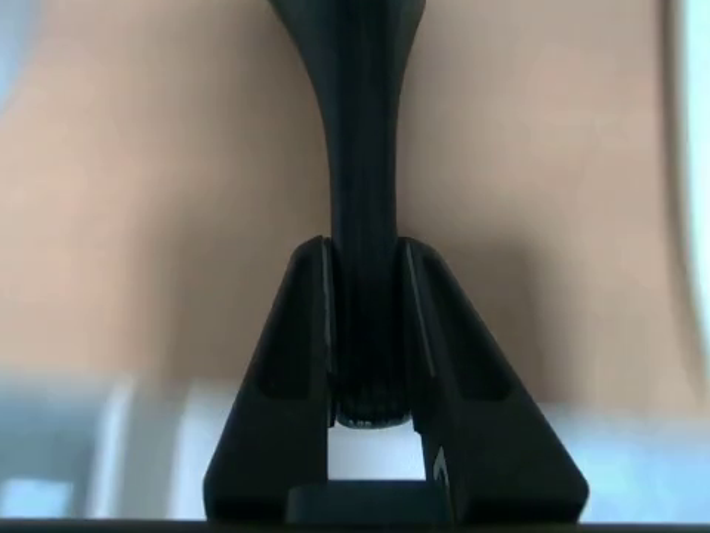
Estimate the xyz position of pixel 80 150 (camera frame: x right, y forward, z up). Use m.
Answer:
(-0.083, 0.143, 0.035)

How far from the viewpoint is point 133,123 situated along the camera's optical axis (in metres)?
0.143

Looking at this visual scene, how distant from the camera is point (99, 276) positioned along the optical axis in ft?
0.466

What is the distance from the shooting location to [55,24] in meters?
0.144

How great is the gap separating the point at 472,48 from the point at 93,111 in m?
0.116

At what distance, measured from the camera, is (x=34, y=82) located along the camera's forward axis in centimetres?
14.1

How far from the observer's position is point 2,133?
142 mm

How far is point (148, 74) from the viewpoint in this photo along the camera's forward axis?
0.143 meters

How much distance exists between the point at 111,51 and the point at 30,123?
0.032m

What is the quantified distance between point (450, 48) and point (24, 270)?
145 millimetres

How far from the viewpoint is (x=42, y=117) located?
0.458 feet

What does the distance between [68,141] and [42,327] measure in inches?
2.22

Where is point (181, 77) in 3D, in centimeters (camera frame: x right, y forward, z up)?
(-5.3, 14.5, 5.7)

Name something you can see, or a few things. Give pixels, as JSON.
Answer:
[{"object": "black handle", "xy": [361, 176]}]

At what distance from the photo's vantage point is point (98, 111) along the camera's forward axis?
0.464 feet
